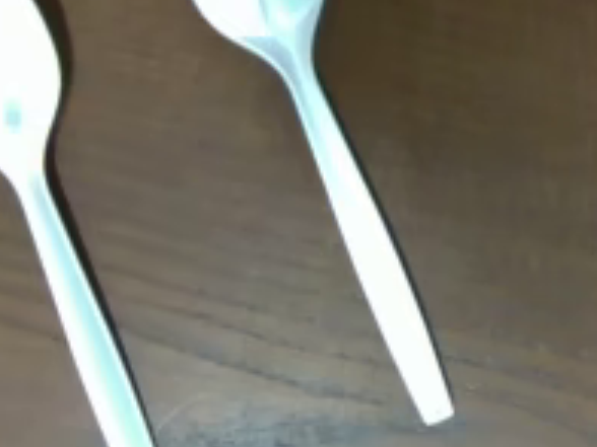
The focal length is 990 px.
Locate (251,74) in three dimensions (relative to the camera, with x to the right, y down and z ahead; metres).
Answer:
(-0.012, -0.041, 0.269)

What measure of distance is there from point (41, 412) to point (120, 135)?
0.077m

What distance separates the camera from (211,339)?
0.894 ft

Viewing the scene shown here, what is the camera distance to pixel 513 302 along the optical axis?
265 millimetres

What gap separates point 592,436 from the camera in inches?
10.40

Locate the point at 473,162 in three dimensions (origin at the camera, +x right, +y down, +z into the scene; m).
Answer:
(0.048, -0.017, 0.264)

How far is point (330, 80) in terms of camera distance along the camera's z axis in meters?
0.267

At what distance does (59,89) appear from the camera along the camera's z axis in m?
0.273

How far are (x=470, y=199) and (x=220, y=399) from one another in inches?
3.38

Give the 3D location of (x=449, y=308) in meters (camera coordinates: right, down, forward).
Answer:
(0.041, 0.023, 0.266)

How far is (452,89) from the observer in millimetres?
264

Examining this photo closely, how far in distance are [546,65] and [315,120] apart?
6.4 centimetres

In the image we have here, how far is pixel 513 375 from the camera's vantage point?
265mm

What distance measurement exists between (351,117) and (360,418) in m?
0.081

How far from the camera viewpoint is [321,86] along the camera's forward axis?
0.876 feet

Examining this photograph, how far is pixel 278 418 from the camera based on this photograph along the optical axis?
0.272 meters

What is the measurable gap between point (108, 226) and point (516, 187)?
0.110 m
